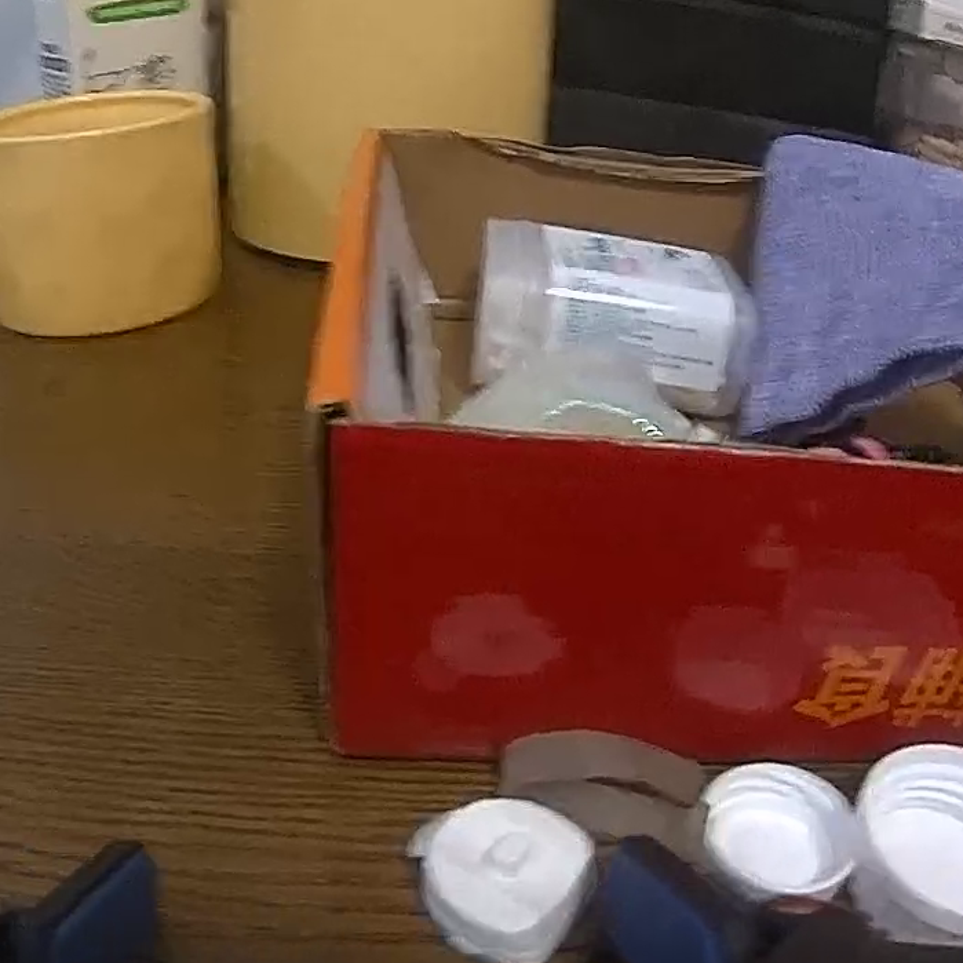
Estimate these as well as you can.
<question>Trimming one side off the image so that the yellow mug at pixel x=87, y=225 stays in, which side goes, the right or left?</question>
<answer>Right</answer>
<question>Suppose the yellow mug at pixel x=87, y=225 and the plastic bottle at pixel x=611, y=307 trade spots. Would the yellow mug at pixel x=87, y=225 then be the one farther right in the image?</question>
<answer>Yes</answer>
